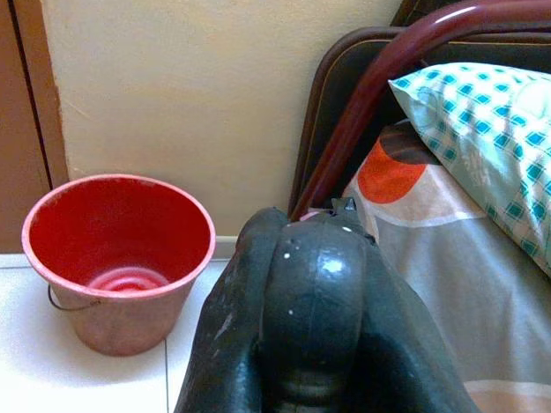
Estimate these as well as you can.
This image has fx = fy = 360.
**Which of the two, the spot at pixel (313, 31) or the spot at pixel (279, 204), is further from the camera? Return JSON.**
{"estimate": "spot at pixel (279, 204)"}

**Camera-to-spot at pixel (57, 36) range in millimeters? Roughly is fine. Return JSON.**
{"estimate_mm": 502}

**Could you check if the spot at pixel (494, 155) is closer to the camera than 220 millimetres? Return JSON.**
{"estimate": false}

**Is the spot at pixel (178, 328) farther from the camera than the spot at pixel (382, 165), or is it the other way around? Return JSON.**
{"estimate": "spot at pixel (178, 328)"}

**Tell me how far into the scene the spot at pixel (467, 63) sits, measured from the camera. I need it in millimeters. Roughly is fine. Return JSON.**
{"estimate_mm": 483}

